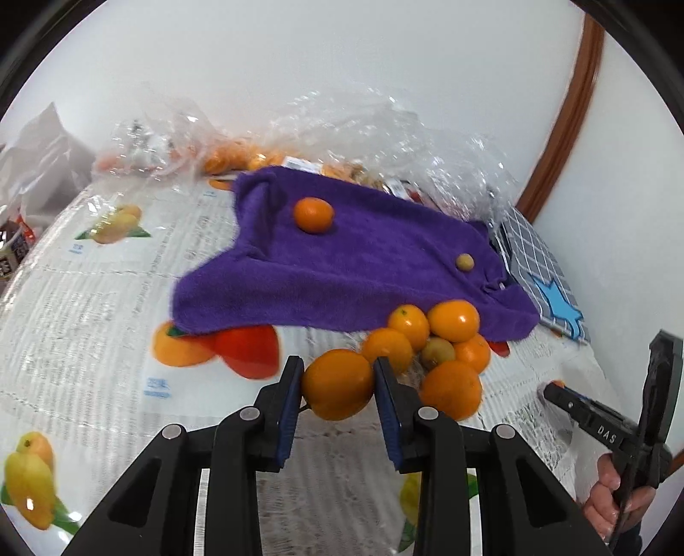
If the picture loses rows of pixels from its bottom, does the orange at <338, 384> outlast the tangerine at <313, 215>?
no
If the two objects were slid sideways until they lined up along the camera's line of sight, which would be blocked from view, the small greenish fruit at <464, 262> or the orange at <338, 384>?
the small greenish fruit
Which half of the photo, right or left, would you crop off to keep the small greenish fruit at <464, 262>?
left
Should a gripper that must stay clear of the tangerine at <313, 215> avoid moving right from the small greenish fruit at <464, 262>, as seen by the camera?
no
